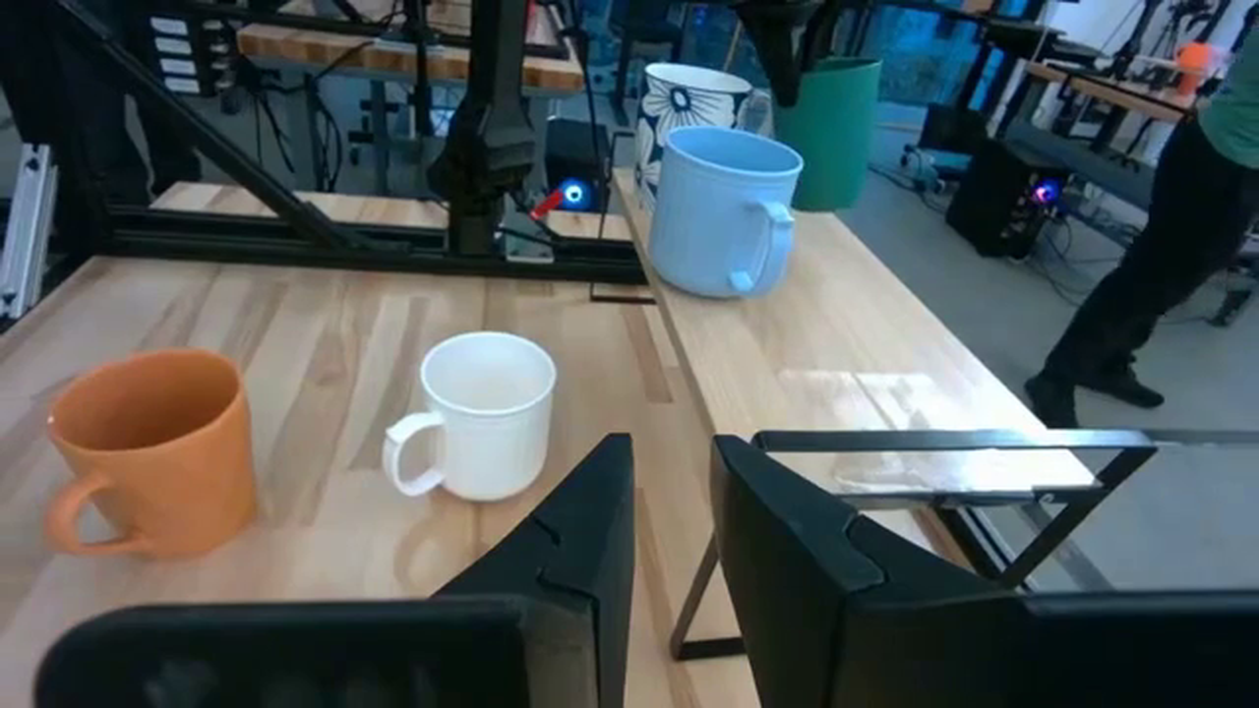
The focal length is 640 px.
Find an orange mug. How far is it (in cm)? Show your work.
Pixel: (150, 415)
Opposite edges: (140, 355), (154, 556)
Size in pixels = √((154 − 140)² + (556 − 355)²) = 201 px
True size ≈ 11.3 cm
Distance from the camera = focal length × true size ÷ size in pixels = 640 × 11.3 ÷ 201 = 36.0 cm
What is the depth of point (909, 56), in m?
4.65
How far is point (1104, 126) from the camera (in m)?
3.34
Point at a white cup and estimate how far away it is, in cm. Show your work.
Pixel: (486, 372)
Opposite edges: (458, 496), (480, 332)
Size in pixels = √((480 − 458)² + (496 − 332)²) = 165 px
True size ≈ 11.1 cm
Distance from the camera = focal length × true size ÷ size in pixels = 640 × 11.1 ÷ 165 = 43.1 cm
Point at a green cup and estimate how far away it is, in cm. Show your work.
Pixel: (823, 126)
Opposite edges: (814, 209), (830, 60)
Size in pixels = √((830 − 814)² + (209 − 60)²) = 150 px
True size ≈ 10.4 cm
Distance from the camera = focal length × true size ÷ size in pixels = 640 × 10.4 ÷ 150 = 44.4 cm
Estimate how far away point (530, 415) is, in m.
0.40
